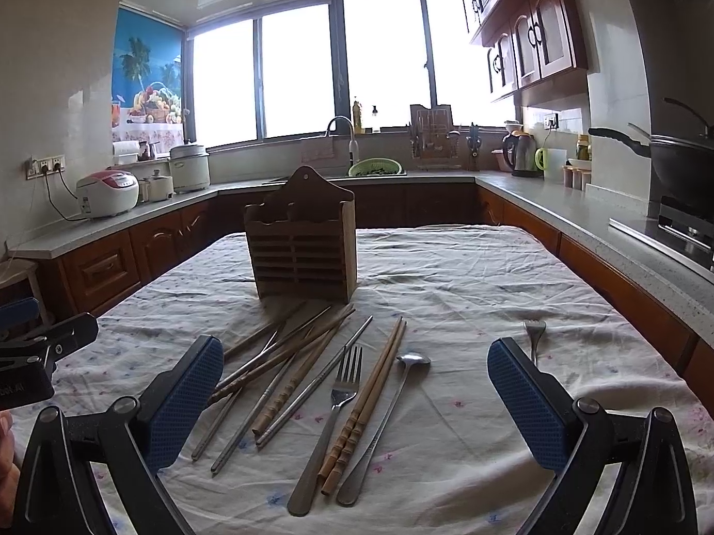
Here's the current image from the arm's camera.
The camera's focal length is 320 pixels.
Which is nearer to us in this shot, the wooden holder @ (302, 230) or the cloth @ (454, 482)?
the cloth
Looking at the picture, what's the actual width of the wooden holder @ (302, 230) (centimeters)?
15.5 cm
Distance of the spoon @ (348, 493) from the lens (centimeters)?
16.2 cm
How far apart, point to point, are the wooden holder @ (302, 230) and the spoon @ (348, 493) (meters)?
0.322 m
